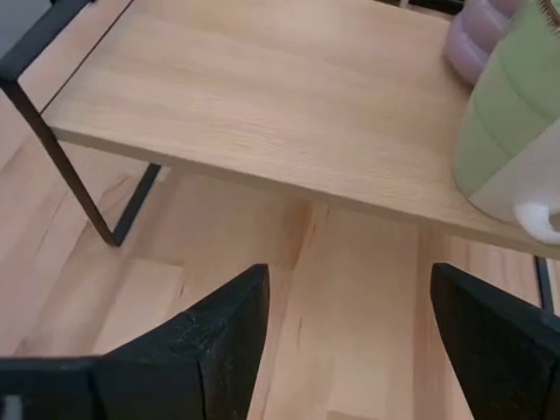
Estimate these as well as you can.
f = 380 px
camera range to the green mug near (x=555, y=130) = 14.6 centimetres
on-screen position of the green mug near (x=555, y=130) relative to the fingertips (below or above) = above
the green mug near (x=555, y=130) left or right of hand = right
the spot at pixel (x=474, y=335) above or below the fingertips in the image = below
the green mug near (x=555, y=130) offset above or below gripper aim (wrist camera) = up: 3.4 centimetres
